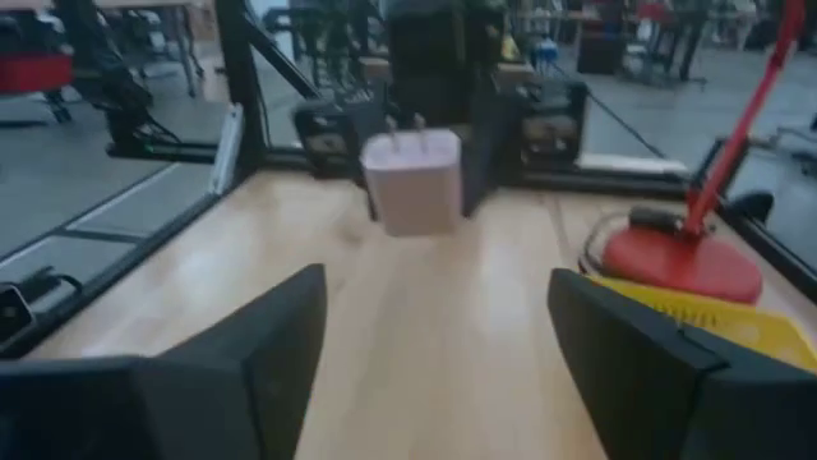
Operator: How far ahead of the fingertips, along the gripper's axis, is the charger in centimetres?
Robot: ~8.5 centimeters.
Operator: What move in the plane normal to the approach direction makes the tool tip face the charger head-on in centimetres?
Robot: 0.9 centimeters left and 1.1 centimeters up.
